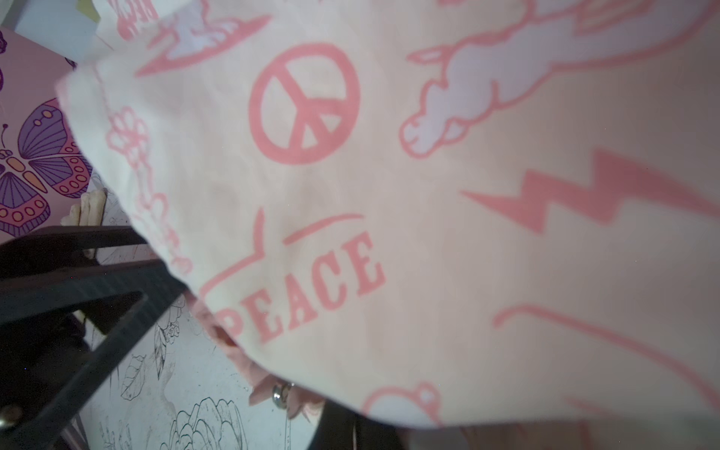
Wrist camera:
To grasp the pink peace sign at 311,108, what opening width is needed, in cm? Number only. 2.8
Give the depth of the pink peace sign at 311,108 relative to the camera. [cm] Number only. 6.0
